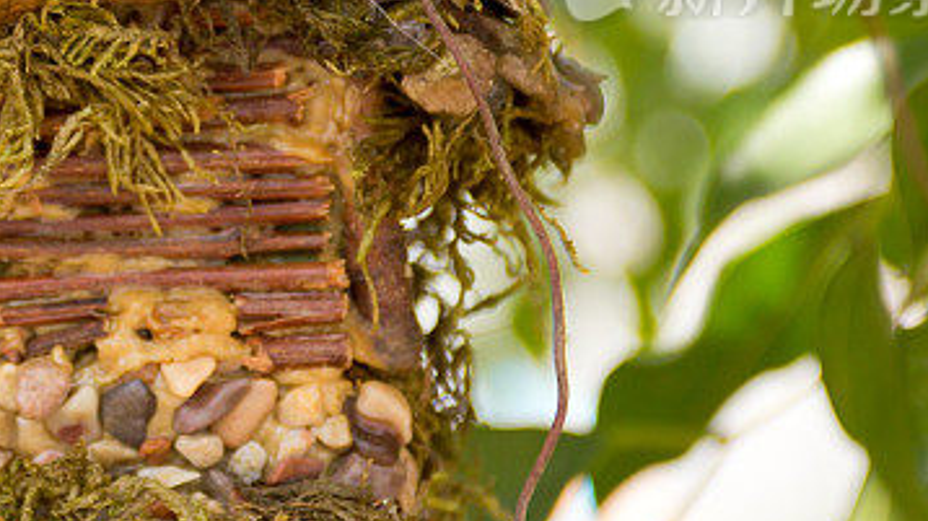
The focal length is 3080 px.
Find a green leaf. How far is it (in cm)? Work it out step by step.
Location: (716, 353)
Endpoints: (589, 475), (846, 224)
Size in the image = √((846 − 589)² + (475 − 224)²) = 359 px
Physical size ≈ 7.3 cm
Distance = focal length × physical size ÷ size in the image = 3080 × 7.3 ÷ 359 = 62.6 cm
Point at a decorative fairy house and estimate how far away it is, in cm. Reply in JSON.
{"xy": [99, 120], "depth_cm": 45.6}
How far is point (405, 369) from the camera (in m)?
0.480
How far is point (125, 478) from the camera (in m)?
0.455
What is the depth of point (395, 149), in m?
0.476
